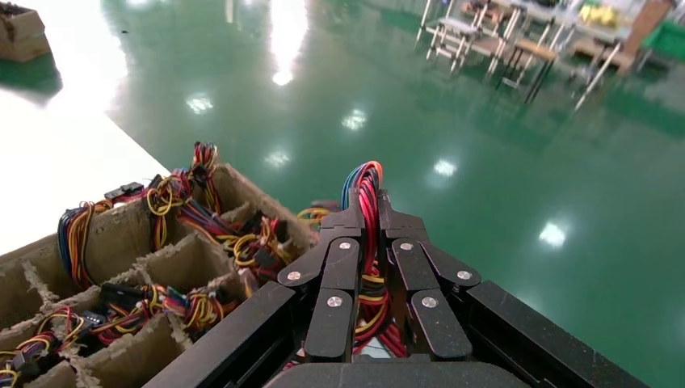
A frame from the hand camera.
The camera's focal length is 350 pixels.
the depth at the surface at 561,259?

about 206.9 cm

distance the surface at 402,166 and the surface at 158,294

about 214.3 cm

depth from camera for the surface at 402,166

about 242.4 cm

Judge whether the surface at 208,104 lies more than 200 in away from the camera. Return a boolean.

false

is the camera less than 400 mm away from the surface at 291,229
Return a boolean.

false

